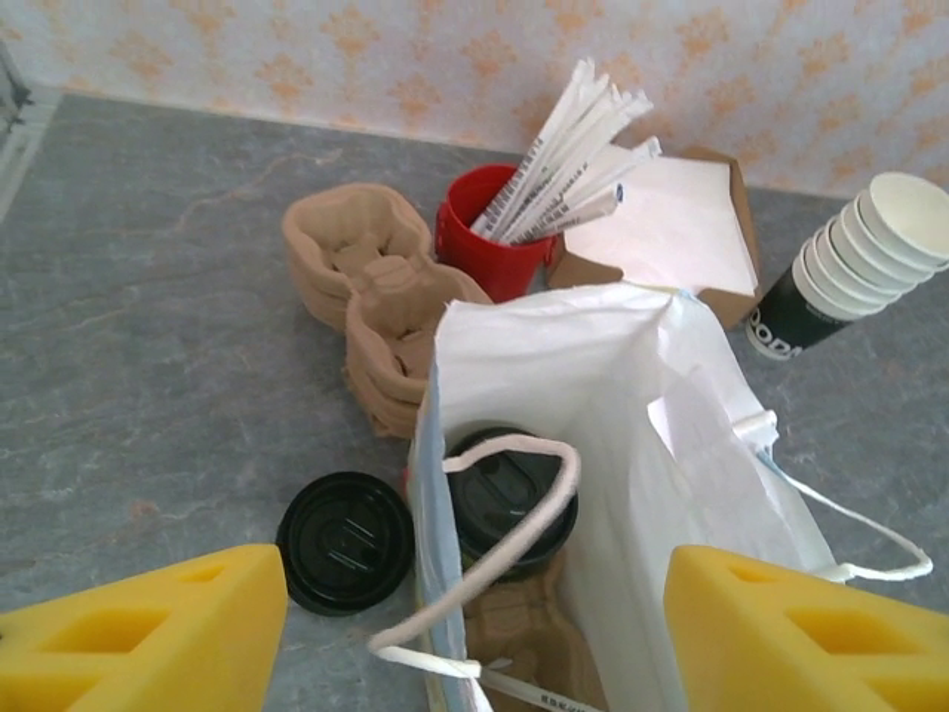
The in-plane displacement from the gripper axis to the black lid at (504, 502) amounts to 1.8 cm right and 15.4 cm down.
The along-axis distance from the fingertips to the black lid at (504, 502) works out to 20.2 cm.
